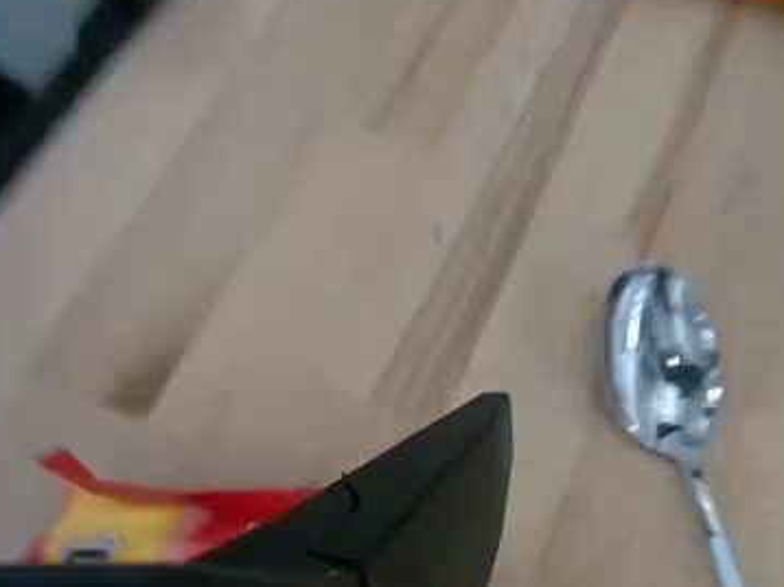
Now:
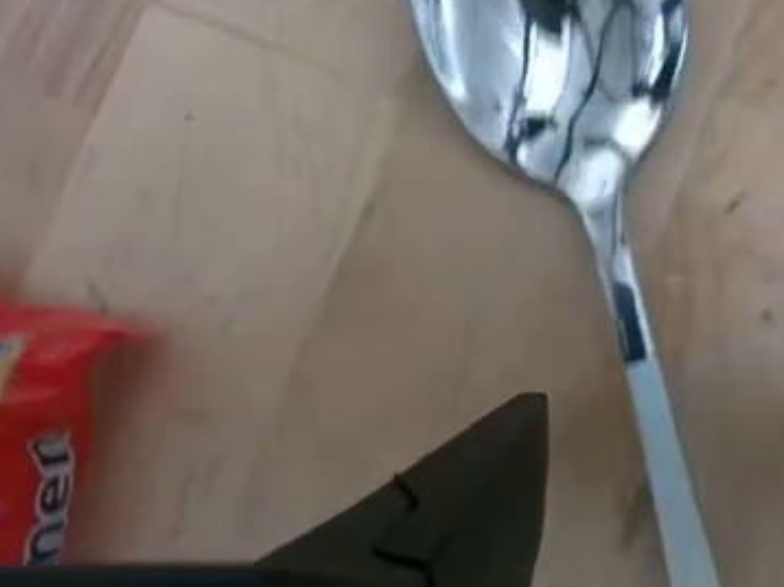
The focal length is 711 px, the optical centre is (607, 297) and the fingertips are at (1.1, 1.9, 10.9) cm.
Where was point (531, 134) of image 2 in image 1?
[665, 433]
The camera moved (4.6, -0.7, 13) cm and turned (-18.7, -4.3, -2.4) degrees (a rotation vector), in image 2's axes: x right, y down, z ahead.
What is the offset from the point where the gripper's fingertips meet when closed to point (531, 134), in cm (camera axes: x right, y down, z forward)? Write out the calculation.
Same point in image 1: (665, 433)
Lens distortion: small
Corrected for the turn = (665, 433) rotated by (18.7, 4.3, 2.4) degrees = (718, 202)
Parallax in x = 718 − 531 = 187 px
Pixels from centre = 718 − 607 = 111 px
Depth = (focal length × move right − pixels from centre × move ahead) ÷ parallax = (711 × 4.6 − 111 × 13) ÷ 187 = (3270.6 − 1443) ÷ 187 = 1827.6 ÷ 187 = 9.8 cm
Right of the camera = (x − centre x) × depth ÷ focal length = (531 − 607) × 9.8 ÷ 711 = -1.0 cm
Down from the camera = (y − centre y) × depth ÷ focal length = (134 − 297) × 9.8 ÷ 711 = -2.2 cm
Offset = (right, down, depth) − fingertips = (-1.0, -2.2, 9.8) − (1.1, 1.9, 10.9) = (-2.1, -4.1, -1.1) cm
Between the fingers? no
